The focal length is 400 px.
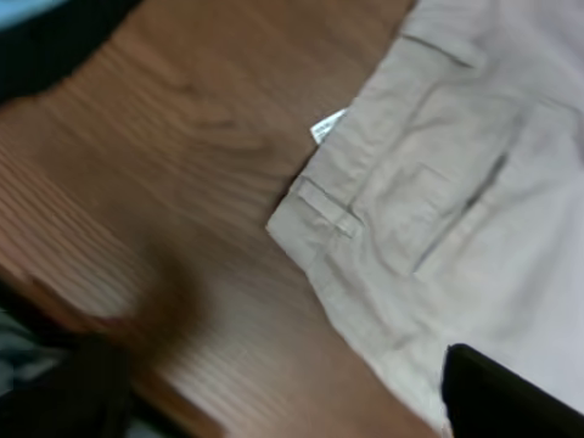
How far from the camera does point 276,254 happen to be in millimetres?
284

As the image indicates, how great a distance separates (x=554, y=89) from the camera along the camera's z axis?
10.74 inches

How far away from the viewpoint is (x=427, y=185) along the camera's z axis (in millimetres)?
279

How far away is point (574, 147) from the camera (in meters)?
0.276

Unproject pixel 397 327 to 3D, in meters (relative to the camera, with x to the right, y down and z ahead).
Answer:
(0.077, 0.079, 0.288)

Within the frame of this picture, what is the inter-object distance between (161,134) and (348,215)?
0.144m

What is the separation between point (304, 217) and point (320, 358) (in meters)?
0.105

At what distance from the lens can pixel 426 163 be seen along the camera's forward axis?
0.278m

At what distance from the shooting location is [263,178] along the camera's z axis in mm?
279

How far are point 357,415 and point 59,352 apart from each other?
0.216 meters

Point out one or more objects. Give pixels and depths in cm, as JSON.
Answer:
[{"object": "slit back pocket", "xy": [469, 208], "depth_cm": 28.0}, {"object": "small white tag", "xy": [330, 125], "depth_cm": 27.6}]

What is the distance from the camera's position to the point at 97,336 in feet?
0.952

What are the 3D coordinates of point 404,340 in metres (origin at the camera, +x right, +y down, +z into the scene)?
(0.082, 0.088, 0.289)

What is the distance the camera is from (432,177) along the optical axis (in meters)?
0.279

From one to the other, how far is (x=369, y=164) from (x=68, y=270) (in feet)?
0.756
